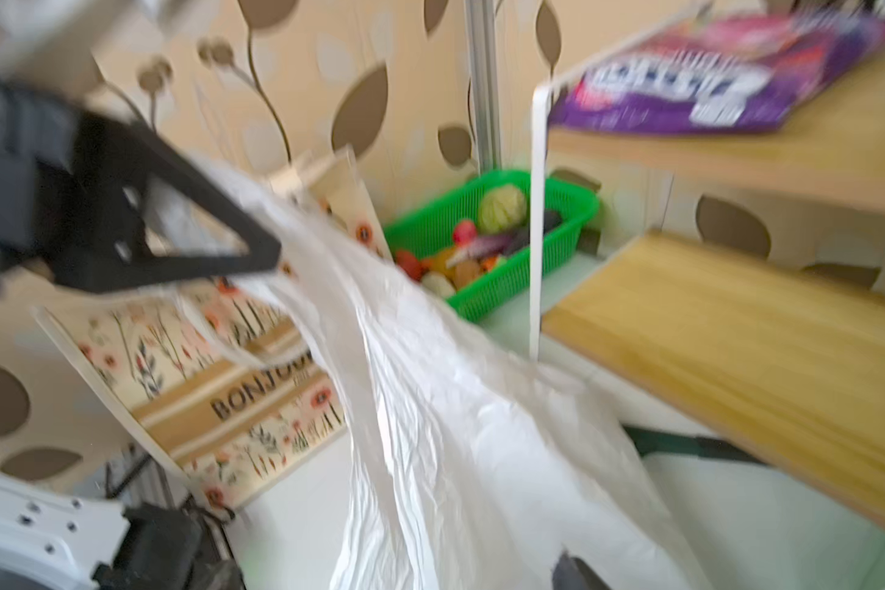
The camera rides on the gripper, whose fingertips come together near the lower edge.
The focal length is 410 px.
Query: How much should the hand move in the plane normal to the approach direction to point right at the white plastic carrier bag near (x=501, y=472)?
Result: Right 67 mm, down 96 mm
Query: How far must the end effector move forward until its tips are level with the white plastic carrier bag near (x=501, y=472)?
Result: Roughly 138 mm
